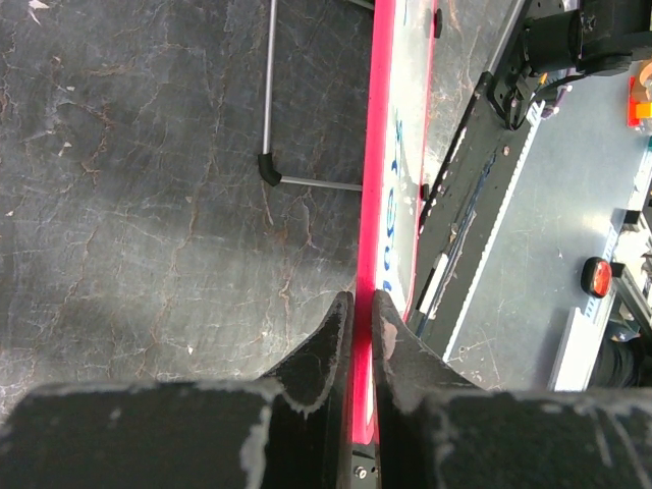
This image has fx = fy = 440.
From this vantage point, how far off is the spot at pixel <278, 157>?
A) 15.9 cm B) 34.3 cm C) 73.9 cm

B) 34.3 cm

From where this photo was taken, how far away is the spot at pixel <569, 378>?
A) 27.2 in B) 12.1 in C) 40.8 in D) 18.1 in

A) 27.2 in

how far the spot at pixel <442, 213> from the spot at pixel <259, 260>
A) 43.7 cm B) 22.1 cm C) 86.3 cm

B) 22.1 cm

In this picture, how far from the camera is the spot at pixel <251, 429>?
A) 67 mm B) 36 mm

B) 36 mm

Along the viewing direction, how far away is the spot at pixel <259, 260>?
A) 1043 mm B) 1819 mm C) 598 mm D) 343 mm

D) 343 mm

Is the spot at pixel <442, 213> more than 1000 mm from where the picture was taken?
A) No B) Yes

A) No

